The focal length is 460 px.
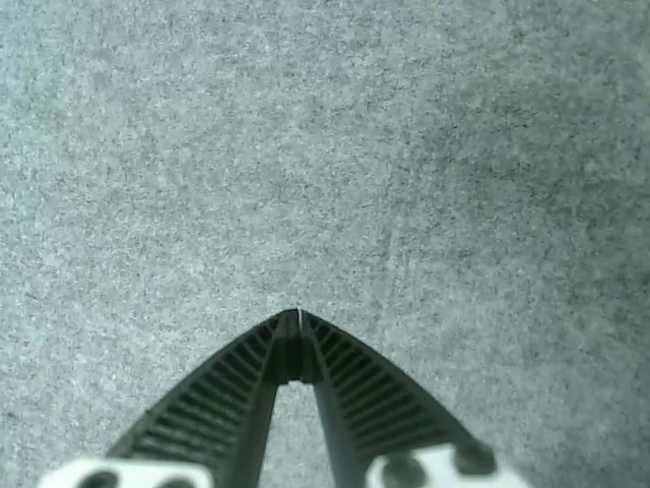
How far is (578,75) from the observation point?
9.33 inches

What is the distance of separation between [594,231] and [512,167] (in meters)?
0.054

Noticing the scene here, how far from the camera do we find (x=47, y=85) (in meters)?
0.281

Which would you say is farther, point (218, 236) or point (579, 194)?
point (218, 236)

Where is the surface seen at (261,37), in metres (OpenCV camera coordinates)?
(-0.035, -0.117, 0.260)

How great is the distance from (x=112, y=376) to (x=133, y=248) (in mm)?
82

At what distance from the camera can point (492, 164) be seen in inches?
9.65

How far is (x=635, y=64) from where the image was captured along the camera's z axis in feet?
0.763

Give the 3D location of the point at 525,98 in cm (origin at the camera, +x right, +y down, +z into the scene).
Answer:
(10.6, -7.7, 24.1)

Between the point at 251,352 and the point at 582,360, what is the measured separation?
0.678 ft

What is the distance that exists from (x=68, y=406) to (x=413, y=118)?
276mm

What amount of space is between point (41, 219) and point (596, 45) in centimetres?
33.3

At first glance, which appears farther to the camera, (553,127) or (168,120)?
(168,120)

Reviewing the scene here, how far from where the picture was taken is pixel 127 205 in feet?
0.916

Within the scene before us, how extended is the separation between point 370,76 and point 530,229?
4.70 inches

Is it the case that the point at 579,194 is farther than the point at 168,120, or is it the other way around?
the point at 168,120

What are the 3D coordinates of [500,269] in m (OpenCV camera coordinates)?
(0.096, 0.014, 0.248)

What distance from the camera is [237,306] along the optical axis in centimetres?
27.2

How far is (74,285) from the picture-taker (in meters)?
0.288

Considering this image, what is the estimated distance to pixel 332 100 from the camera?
0.256 meters

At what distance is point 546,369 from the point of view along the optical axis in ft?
0.813
